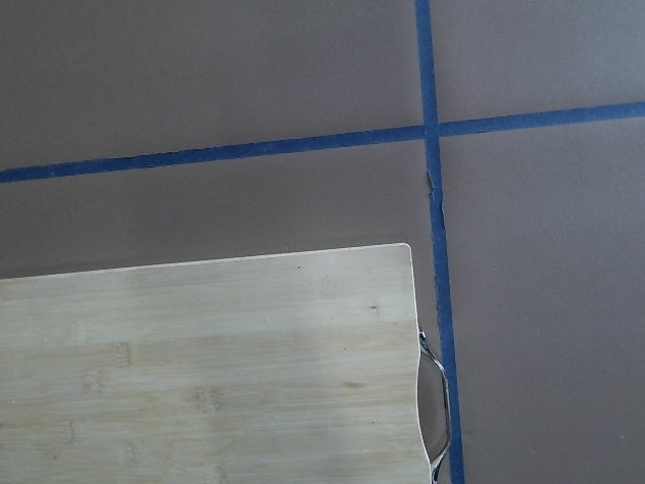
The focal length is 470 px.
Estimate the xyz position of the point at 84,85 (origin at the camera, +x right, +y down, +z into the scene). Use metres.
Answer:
(-0.182, -0.120, 0.359)

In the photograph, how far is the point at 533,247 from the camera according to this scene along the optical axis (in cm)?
34.5

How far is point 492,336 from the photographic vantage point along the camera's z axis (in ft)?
1.151

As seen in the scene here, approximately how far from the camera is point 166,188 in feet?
1.181

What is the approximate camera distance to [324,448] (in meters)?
0.349

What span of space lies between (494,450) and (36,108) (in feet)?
1.431

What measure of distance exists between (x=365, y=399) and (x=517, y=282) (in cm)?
14.1

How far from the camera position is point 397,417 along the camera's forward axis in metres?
0.345

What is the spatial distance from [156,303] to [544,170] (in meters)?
0.300

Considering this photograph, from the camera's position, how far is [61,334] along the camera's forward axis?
355 mm

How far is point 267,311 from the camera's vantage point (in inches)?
13.61

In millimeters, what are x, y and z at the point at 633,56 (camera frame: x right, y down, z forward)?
(221, -132, 332)

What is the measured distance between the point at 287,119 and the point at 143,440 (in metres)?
0.264

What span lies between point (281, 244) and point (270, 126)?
89 millimetres

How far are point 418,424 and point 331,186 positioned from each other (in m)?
0.187

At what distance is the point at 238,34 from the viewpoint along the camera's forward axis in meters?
0.349

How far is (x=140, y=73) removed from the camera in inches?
14.02

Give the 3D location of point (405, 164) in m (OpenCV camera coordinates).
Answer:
(0.061, -0.057, 0.347)
